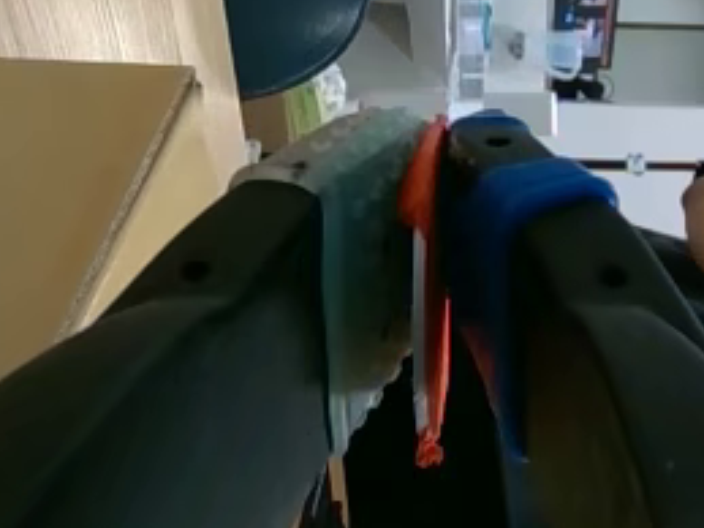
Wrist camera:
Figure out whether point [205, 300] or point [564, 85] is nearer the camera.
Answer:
Point [205, 300]
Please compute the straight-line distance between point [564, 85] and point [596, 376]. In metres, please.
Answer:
Approx. 2.84 meters
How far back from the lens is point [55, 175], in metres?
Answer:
Approx. 0.21 meters
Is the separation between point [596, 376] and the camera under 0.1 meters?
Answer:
Yep
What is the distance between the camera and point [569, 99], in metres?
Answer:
Approx. 2.79 meters
